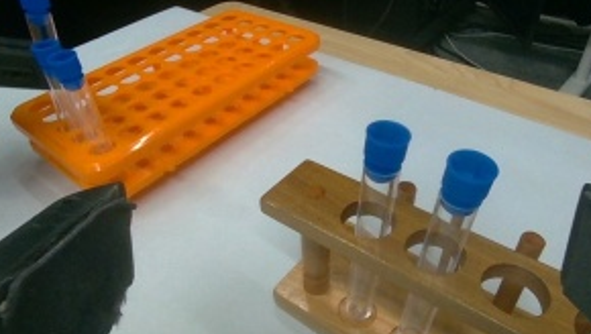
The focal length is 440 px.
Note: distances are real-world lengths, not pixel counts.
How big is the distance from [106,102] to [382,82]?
0.249m

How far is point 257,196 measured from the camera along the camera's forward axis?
321 mm

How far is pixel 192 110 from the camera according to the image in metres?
0.329

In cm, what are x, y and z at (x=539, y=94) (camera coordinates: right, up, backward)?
(24.1, 7.2, -43.5)

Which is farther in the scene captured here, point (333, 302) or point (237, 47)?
point (237, 47)

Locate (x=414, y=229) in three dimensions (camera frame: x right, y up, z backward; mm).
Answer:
(48, -25, -176)

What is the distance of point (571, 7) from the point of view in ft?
6.091

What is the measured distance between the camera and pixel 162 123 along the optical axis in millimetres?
318

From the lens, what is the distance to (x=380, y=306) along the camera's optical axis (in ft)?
0.751

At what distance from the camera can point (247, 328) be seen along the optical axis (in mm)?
241

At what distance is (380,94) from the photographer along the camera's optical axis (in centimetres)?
41.6

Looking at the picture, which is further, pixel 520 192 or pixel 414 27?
pixel 414 27

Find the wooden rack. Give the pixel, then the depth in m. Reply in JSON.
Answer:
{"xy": [318, 202], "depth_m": 0.191}

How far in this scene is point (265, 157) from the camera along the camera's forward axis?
35.5 centimetres

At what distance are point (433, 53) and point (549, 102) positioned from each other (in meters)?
1.476

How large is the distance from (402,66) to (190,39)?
9.17 inches

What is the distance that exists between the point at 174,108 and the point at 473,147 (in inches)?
9.22

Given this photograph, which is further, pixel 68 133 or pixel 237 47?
pixel 237 47
